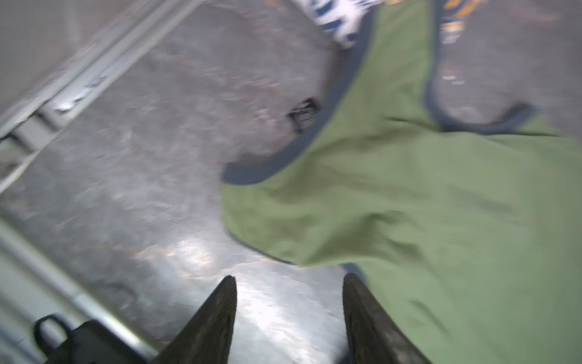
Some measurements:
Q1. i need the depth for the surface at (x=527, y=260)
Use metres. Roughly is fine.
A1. 0.26

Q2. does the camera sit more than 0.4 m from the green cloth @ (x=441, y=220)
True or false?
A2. false

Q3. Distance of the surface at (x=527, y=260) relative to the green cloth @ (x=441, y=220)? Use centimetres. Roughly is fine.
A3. 13

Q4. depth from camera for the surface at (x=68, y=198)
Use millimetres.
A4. 191

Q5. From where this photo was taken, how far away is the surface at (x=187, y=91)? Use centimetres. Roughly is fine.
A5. 21

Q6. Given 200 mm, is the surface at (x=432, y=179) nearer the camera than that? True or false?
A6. false

